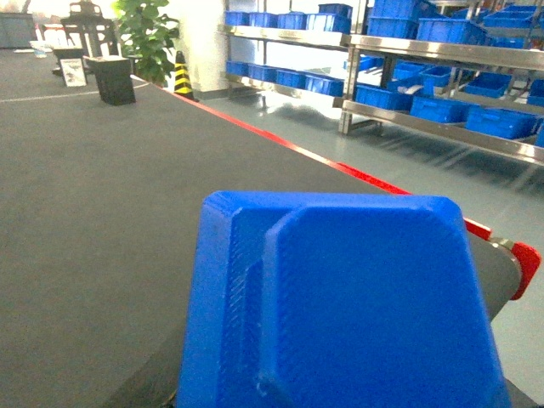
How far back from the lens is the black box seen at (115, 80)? 42.1 inches
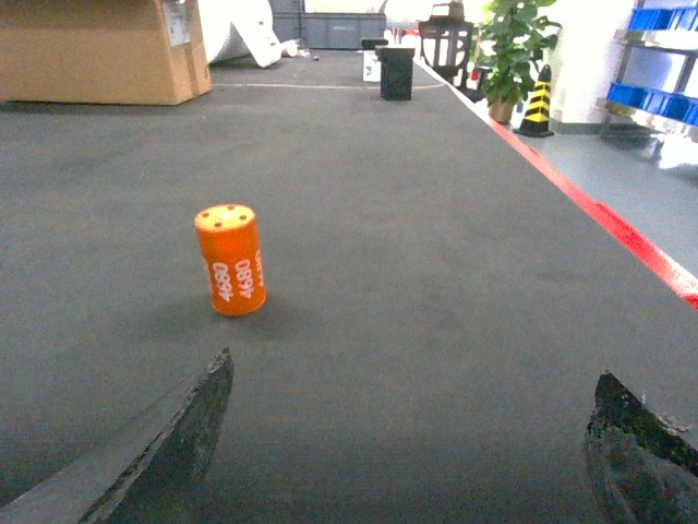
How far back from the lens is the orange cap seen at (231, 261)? 13.1 inches
